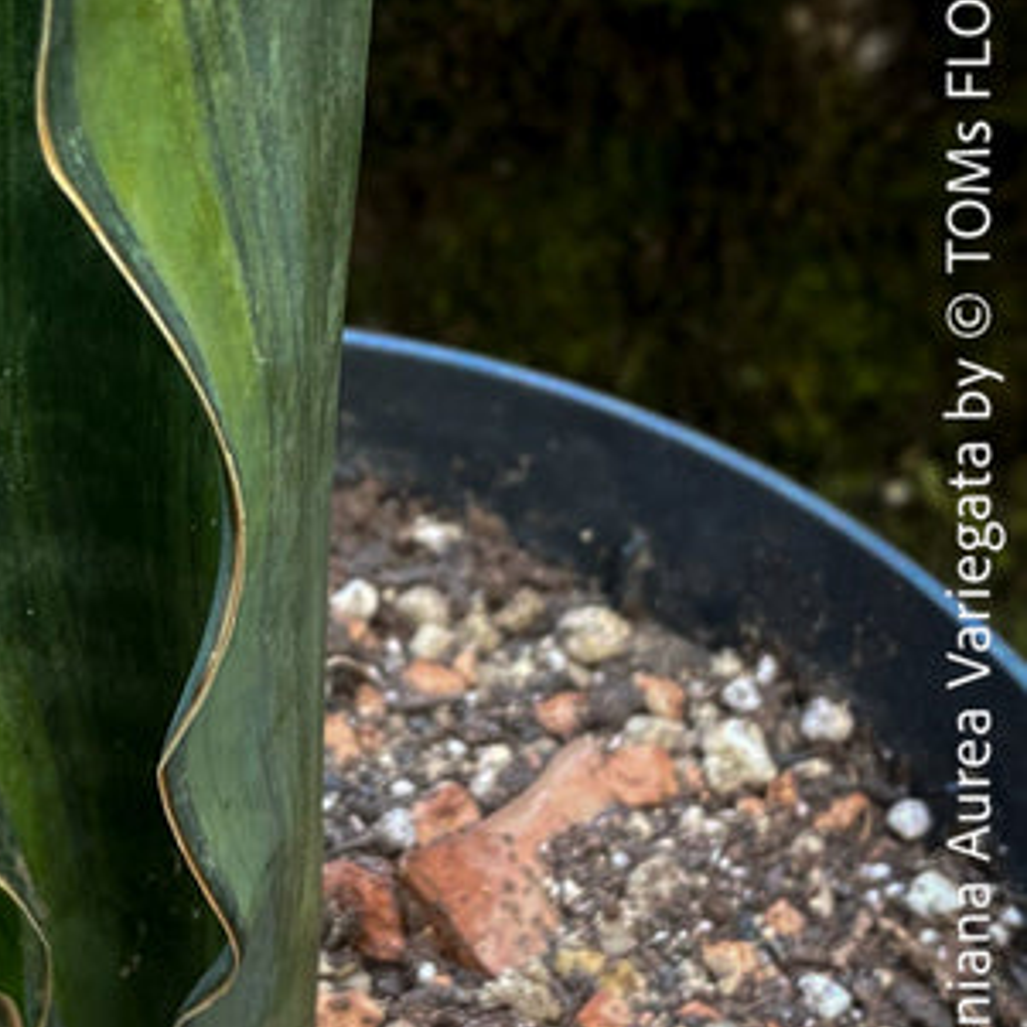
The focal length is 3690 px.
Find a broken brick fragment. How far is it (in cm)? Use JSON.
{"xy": [510, 854], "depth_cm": 35.6}
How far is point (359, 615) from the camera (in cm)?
38.8
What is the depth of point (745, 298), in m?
0.475
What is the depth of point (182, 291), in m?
0.247
